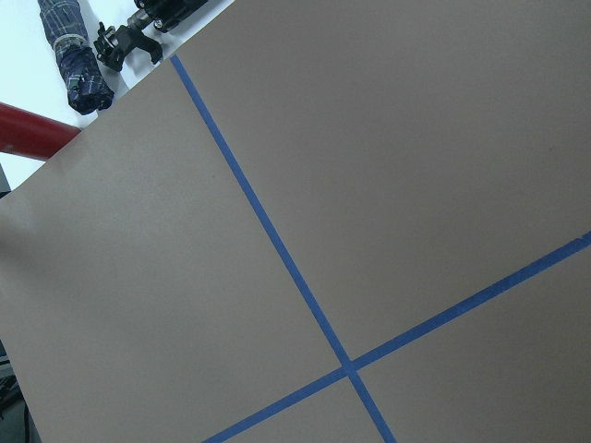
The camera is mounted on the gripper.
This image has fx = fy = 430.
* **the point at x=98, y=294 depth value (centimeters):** 52.5
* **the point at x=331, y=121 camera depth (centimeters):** 43.8
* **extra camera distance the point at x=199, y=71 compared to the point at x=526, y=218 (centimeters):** 11.4
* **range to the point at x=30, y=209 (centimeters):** 56.7
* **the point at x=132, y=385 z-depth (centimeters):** 50.3
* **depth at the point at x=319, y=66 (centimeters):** 44.5
